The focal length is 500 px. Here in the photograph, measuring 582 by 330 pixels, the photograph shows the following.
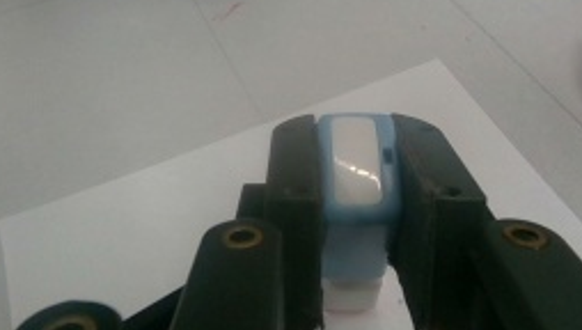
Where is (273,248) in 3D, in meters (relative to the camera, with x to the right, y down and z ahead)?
(-0.002, 0.011, 0.068)

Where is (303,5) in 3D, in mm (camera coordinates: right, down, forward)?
(5, -63, 193)

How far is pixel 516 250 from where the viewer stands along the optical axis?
6.7 cm

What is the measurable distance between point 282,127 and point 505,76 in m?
0.109

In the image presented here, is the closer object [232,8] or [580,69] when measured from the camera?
[580,69]

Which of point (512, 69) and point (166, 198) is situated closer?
point (166, 198)

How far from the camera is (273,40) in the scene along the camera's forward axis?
183mm

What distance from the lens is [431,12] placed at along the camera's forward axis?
18.9 cm

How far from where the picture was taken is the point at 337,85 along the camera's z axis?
170 mm

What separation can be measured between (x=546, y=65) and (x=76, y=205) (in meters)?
0.163

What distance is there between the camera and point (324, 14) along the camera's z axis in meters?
0.189

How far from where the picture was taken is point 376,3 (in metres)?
0.192

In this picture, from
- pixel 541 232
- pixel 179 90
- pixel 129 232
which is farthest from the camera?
pixel 179 90

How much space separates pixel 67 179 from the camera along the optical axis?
153 mm

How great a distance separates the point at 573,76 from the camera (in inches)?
6.66

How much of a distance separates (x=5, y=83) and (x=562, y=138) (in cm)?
18.8

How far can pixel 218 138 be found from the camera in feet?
0.522

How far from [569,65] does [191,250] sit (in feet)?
0.472

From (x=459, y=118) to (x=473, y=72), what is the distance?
22 mm

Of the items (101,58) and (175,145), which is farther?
(101,58)

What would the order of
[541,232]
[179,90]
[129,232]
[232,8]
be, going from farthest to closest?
[232,8] > [179,90] > [129,232] > [541,232]

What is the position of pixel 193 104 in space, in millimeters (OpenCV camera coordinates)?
(-32, -21, 167)

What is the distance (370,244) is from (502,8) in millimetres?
144
